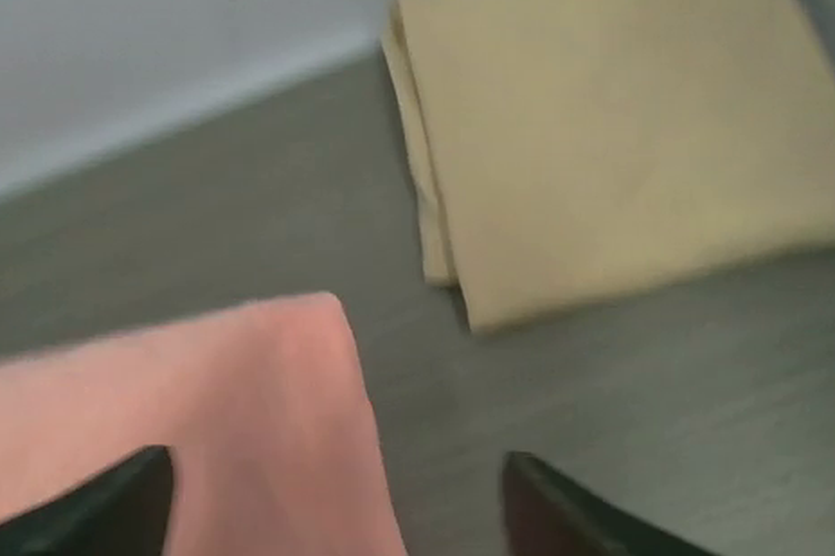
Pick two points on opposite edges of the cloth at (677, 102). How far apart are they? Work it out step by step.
Real span ≈ 24.6 cm
Endpoints: (410, 169), (831, 65)
Span in pixels = sqrt((831 - 410)^2 + (169 - 65)^2) = 434 px
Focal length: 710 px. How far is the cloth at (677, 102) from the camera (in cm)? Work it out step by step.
Distance = focal length * real span / span in pixels = 710 * 24.6 / 434 = 40.2 cm
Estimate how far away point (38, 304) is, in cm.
49.2
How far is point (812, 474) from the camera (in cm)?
36.5
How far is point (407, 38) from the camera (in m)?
0.44
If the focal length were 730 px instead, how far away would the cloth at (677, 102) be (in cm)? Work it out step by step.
Distance = focal length * real span / span in pixels = 730 * 24.6 / 434 = 41.4 cm
